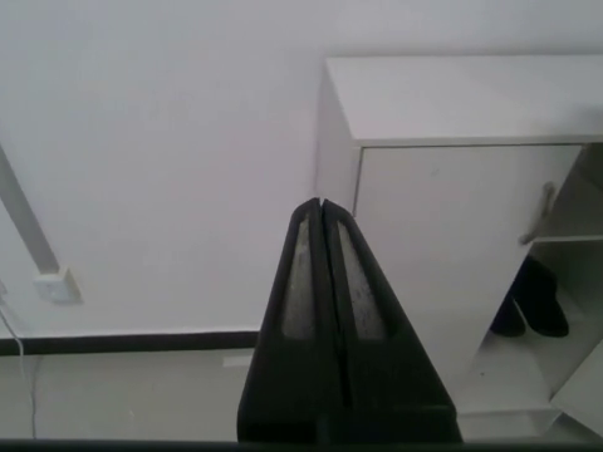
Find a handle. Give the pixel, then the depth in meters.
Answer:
(538, 214), 0.440 meters

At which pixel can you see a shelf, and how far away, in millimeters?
(591,230), 567 millimeters

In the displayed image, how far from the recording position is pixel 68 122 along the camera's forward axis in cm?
58.4

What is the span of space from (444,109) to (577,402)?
2.020 ft

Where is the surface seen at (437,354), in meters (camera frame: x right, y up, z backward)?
(0.198, -0.188, -0.610)

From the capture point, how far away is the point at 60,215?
0.680 m

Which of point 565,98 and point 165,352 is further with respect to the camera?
point 165,352

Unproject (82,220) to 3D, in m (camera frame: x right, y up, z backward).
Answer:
(-0.373, 0.010, -0.690)

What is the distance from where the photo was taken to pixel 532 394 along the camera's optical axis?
0.774m

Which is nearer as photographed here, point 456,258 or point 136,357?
point 456,258

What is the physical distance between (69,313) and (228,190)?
457mm

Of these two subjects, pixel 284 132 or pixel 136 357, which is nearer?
pixel 284 132

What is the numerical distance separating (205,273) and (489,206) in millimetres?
535

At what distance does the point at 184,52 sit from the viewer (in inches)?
21.29

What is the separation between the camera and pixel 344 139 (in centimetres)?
39.7

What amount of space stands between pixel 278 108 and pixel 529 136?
0.334 m

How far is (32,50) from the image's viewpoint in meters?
0.525

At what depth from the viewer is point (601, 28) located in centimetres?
57.4

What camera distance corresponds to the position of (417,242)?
1.461 feet
